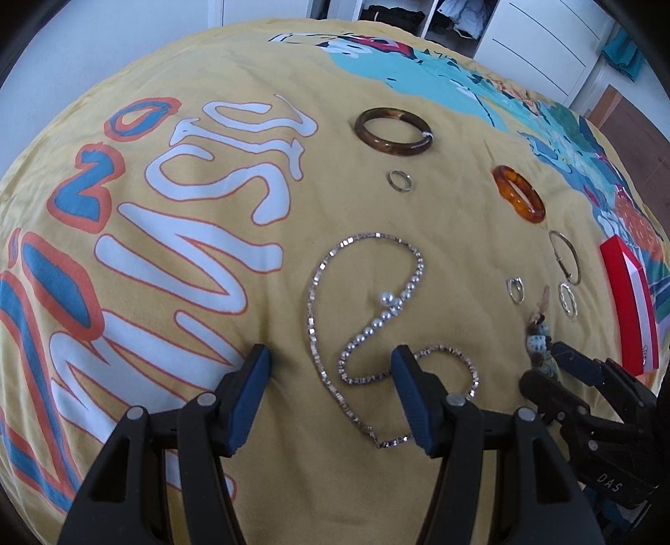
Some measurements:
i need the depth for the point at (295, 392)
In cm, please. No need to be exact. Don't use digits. Ten centimetres
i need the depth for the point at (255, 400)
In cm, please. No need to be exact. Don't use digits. Eight centimetres
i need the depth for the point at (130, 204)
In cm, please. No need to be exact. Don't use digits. Twelve centimetres
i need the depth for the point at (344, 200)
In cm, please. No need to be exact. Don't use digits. Fifteen centimetres
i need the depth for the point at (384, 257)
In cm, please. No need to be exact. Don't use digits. Fourteen centimetres
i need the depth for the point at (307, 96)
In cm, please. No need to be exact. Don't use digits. Twenty-one centimetres
